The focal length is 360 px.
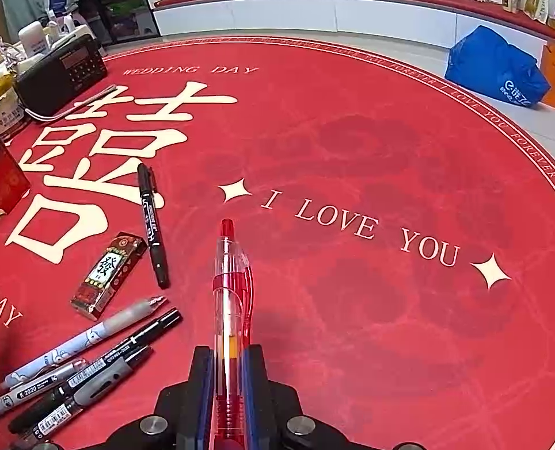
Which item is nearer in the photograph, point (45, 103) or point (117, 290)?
point (117, 290)

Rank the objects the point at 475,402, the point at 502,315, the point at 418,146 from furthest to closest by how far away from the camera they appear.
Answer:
the point at 418,146 → the point at 502,315 → the point at 475,402

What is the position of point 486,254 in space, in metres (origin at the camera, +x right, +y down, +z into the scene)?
(0.141, 0.015, 0.208)

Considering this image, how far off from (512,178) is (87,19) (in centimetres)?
268.8

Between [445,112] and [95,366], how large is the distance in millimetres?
372

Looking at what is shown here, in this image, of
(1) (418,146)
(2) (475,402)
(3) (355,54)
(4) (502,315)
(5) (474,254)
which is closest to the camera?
(2) (475,402)

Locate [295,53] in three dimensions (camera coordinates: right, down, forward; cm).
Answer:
(3.2, -24.1, 45.6)

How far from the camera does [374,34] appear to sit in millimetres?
1437

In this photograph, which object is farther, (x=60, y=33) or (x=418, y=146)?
(x=60, y=33)

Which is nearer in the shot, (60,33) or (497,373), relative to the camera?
(497,373)

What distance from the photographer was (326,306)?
197mm

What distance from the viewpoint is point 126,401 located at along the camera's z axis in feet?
0.546

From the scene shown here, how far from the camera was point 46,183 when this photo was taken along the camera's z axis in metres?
0.330

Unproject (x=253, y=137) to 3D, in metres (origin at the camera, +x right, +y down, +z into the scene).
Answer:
(-0.021, -0.081, 0.320)

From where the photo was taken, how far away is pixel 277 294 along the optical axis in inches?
8.12

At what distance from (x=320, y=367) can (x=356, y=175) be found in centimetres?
15.3

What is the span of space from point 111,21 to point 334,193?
248.9cm

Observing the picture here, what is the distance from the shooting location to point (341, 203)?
0.821 feet

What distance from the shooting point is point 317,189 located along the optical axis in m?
0.262

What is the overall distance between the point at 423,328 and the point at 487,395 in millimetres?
55

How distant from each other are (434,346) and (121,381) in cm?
17.8

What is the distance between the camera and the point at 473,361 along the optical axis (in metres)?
0.163

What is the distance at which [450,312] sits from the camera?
185 millimetres
